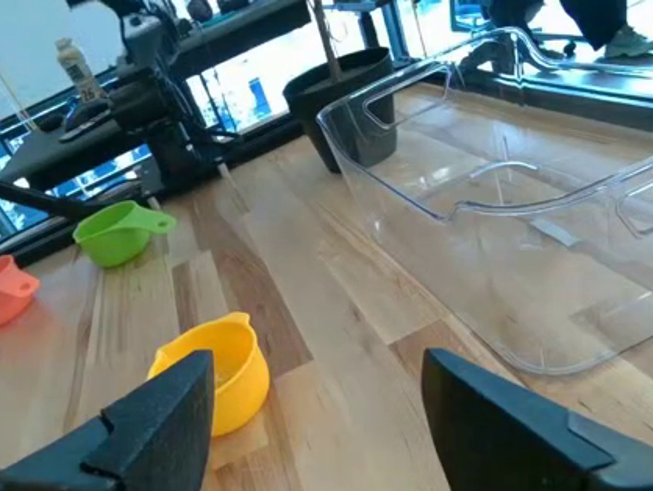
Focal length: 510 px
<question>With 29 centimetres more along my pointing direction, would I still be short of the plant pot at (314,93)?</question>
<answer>yes</answer>
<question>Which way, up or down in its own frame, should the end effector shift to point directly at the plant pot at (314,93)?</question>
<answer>up</answer>
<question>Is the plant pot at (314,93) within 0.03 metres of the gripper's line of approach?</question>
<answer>no</answer>
